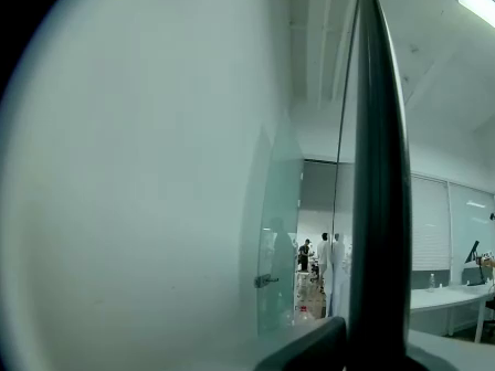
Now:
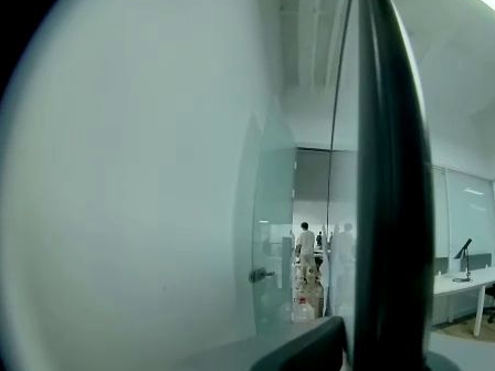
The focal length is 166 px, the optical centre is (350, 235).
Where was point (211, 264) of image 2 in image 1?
[221, 266]
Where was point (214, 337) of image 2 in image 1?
[219, 336]
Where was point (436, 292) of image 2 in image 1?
[437, 303]
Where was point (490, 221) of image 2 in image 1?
[491, 234]
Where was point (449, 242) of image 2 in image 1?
[450, 254]
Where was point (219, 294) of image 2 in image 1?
[226, 295]
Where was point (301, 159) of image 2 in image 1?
[307, 170]
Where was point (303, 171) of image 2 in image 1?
[309, 182]
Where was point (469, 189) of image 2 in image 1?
[471, 202]
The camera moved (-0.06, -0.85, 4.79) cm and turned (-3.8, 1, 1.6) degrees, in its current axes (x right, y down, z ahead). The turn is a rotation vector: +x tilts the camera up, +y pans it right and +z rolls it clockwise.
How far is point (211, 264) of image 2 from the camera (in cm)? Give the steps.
In image 1: (221, 266)
Lens distortion: too large to triangulate
Depth by eye ≈ 56.8 cm
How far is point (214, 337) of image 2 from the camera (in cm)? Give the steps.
In image 1: (219, 336)
Lens distortion: too large to triangulate
Depth by eye ≈ 50.8 cm
